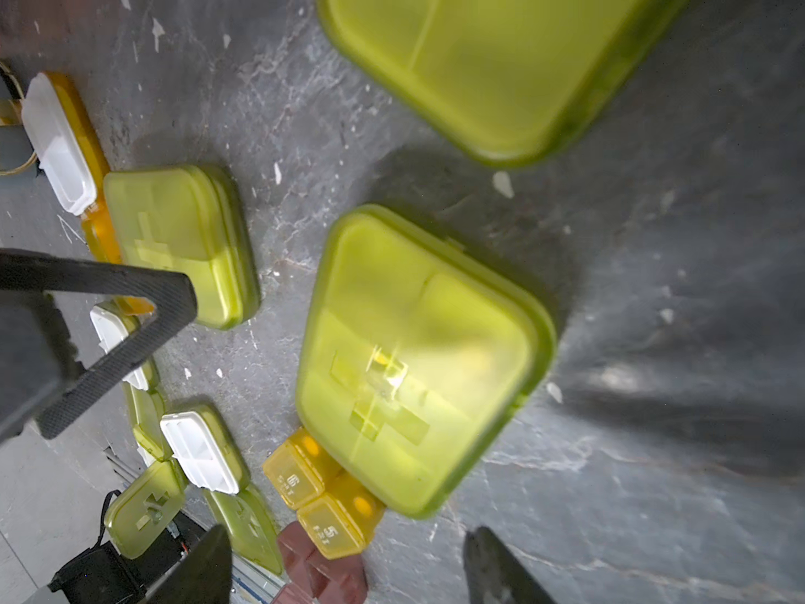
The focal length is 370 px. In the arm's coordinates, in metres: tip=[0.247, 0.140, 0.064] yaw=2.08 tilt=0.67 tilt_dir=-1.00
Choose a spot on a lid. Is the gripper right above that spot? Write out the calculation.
Lid: at (427, 352)
Going straight down, the gripper lands at: (423, 458)
Gap right in the image: about -0.003 m
Gap up in the image: about 0.036 m
Image right, in the arm's axes = (cos(yaw), sin(yaw)) = (cos(2.08), sin(2.08)) = (-0.487, 0.873)
Image up, in the arm's axes = (-sin(yaw), cos(yaw)) = (-0.873, -0.487)
Move = gap right * image right + gap up * image up = -0.003 * (-0.487, 0.873) + 0.036 * (-0.873, -0.487) = (-0.030, -0.020) m
Target = tip + move = (0.247, 0.140) + (-0.030, -0.020) = (0.217, 0.120) m
Length of the move = sqrt((-0.030)^2 + (-0.020)^2) = 0.036 m
Lined up (within 0.02 m)? 0.036 >= 0.02, so no
